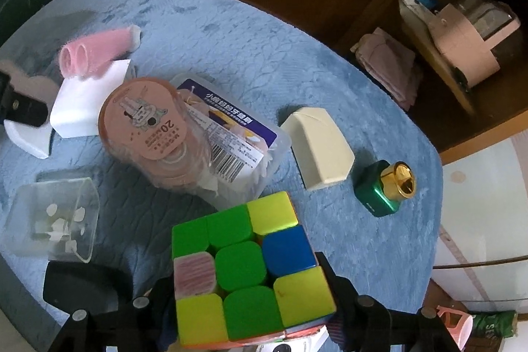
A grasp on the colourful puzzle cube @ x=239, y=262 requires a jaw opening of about 18 mm.
